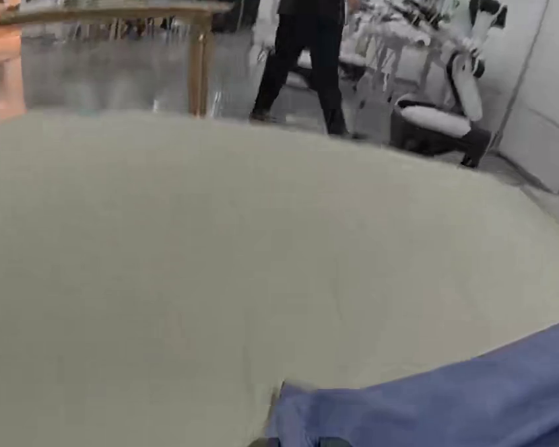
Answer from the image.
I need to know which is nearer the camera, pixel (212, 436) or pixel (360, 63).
pixel (212, 436)

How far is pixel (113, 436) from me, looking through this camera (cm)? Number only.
27

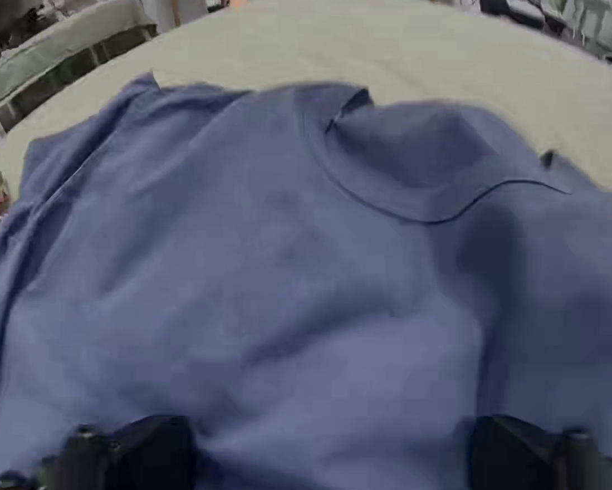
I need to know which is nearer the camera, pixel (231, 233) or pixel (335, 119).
pixel (231, 233)

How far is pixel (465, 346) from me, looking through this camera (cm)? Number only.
10

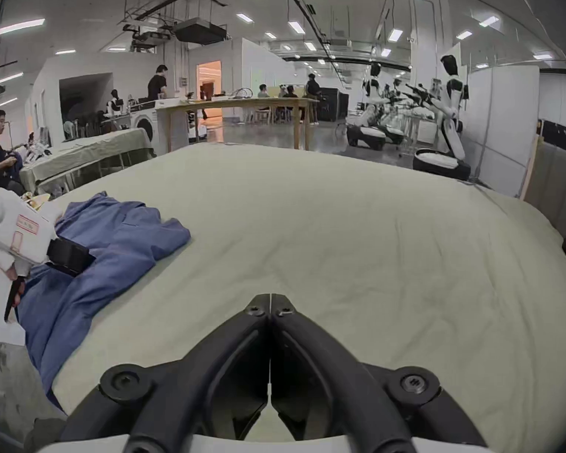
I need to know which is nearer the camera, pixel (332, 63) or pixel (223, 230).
pixel (223, 230)

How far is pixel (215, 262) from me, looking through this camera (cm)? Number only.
31

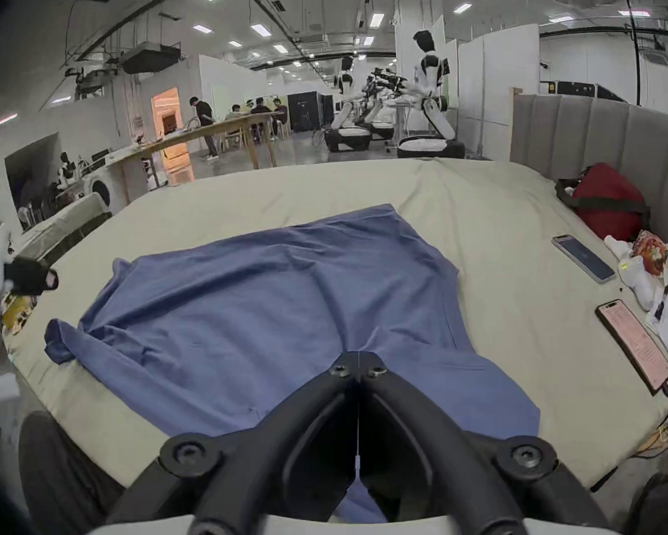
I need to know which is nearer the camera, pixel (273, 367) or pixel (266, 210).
pixel (273, 367)

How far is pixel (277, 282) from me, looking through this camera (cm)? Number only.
34

